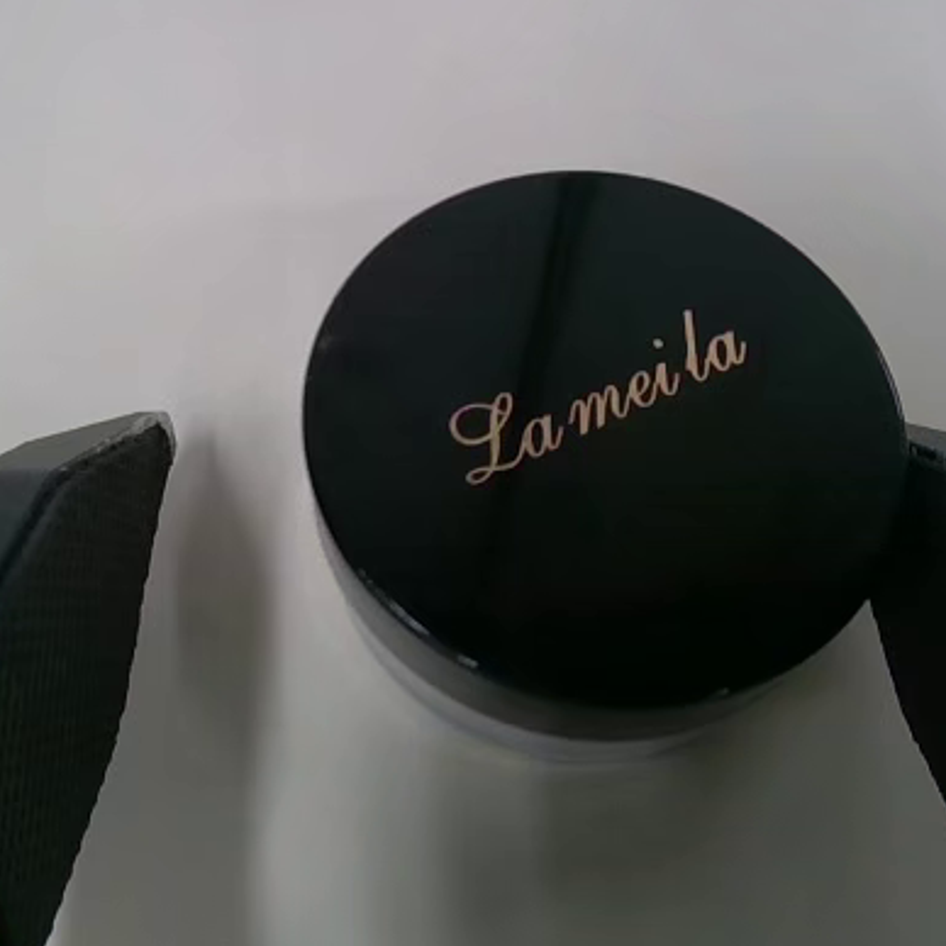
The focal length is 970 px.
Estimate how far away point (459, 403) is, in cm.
7.8
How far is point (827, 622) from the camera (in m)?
0.071
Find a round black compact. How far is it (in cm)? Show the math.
Position in the image: (603, 427)
Endpoints: (471, 191), (730, 708)
Size in pixels = √((730 - 471)² + (708 - 191)²) = 578 px
True size ≈ 4.8 cm
Distance = focal length × true size / size in pixels = 970 × 4.8 / 578 = 8.1 cm
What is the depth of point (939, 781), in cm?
7.6
